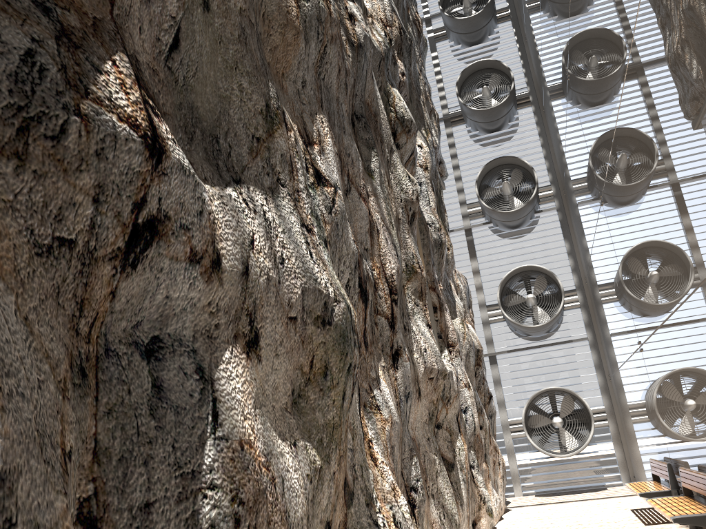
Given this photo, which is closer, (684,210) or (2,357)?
(2,357)

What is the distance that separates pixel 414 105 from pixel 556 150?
19.7 feet

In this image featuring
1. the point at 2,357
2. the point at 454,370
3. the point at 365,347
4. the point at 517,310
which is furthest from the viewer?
the point at 517,310

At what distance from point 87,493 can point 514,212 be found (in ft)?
49.0

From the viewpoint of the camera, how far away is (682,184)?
552 centimetres

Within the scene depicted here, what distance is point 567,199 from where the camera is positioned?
16.1 meters

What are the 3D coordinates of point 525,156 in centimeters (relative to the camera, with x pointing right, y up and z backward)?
(494, 310, -1747)

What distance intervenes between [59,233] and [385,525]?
10.5ft

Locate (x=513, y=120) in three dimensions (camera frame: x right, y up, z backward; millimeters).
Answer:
(4705, 4240, -17946)

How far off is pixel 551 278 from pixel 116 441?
47.8 feet

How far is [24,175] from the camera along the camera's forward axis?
1809 mm

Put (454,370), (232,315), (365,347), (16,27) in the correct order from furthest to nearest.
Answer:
(454,370) → (365,347) → (232,315) → (16,27)

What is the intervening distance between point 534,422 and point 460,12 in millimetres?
12731

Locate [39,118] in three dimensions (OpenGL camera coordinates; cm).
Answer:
(-97, 45, -188)

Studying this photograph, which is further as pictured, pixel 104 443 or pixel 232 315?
pixel 232 315

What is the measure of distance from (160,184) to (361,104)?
5.11 meters

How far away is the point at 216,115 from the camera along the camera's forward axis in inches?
133

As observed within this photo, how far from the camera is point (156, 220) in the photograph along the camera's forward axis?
7.69 feet

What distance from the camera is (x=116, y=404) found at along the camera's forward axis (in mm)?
2138

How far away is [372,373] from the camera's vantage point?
16.8 feet

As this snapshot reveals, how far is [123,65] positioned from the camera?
7.74ft

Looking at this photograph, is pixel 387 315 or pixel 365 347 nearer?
pixel 365 347

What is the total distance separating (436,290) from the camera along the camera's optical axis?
9.71 meters
